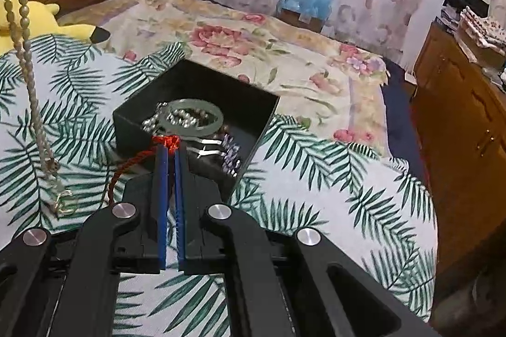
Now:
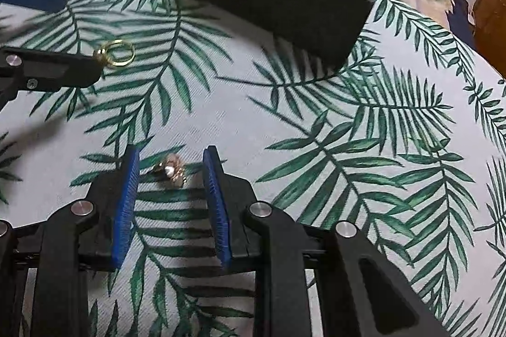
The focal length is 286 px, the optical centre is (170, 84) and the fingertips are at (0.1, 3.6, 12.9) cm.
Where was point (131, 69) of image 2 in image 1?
[75, 214]
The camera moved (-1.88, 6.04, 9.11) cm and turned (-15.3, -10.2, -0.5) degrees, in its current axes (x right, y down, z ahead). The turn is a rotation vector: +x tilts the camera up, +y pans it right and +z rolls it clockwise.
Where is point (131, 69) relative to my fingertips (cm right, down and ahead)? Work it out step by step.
Match in image 1: (75, 214)
Lens distortion: too large to triangulate
Depth by eye ≈ 17.3 cm
Right of the camera = (x − centre x) × depth / focal length = (131 − 170) × 17.3 / 286 = -2.4 cm
Down from the camera = (y − centre y) × depth / focal length = (69 − 84) × 17.3 / 286 = -0.9 cm
From the fingertips = (right, down, depth) − fingertips = (-2.4, -0.9, 17.3) − (0.1, 3.6, 12.9) = (-2.5, -4.5, 4.4) cm
Between the fingers? no
